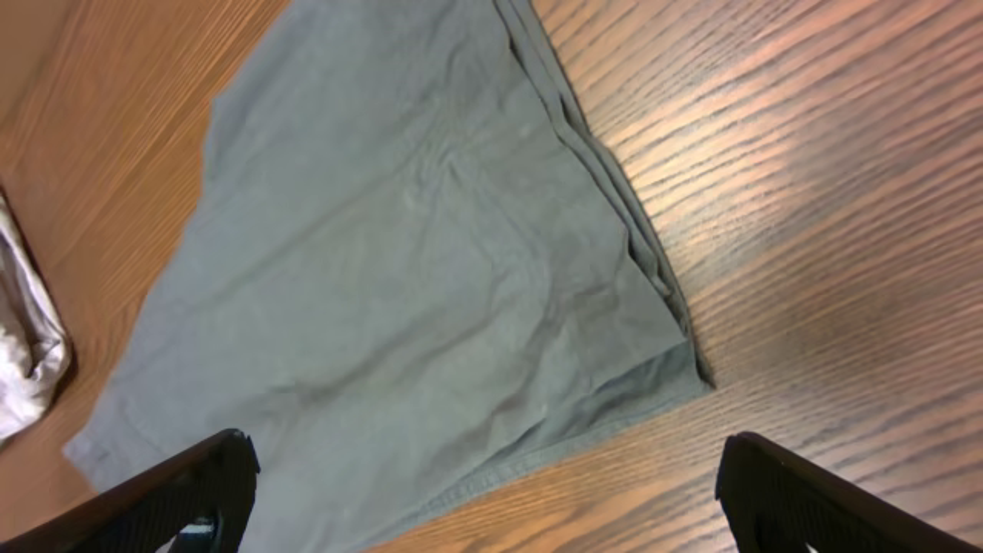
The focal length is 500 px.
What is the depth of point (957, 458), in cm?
19.8
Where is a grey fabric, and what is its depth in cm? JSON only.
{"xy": [415, 314], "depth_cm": 30.7}
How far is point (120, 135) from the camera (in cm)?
42.4
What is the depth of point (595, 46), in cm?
24.4
